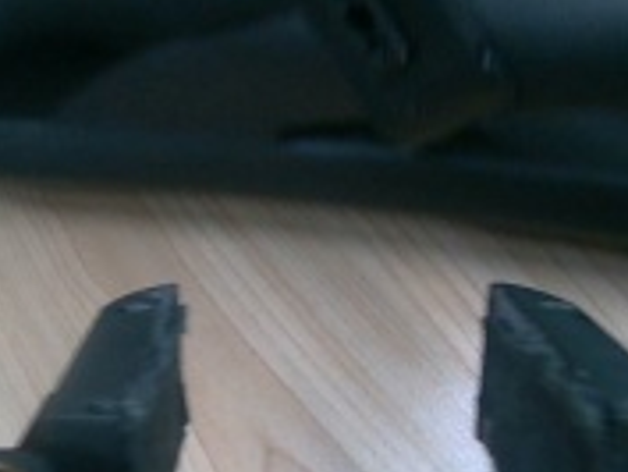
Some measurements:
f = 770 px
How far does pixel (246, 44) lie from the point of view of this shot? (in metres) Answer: 0.211
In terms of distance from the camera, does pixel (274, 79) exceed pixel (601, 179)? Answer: Yep
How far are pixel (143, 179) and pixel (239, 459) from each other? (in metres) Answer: 0.072
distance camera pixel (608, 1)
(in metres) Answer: 0.141
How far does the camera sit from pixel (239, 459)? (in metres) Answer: 0.164
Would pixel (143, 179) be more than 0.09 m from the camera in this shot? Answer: Yep
